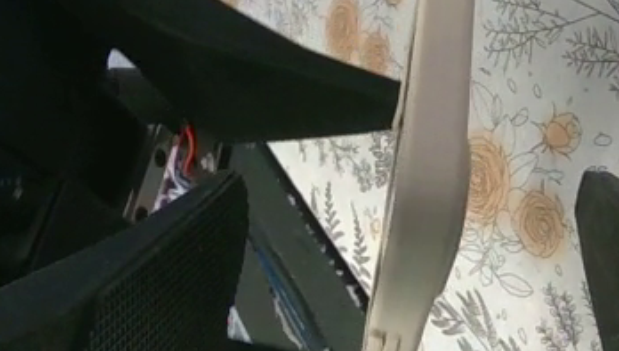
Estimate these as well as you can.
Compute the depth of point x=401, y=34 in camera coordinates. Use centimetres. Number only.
39
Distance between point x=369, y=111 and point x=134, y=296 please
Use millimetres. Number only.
133
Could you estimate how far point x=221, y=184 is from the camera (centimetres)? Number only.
14
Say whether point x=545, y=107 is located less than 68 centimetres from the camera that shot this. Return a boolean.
true
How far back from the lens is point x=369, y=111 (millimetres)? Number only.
220
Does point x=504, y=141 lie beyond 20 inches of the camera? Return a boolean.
false
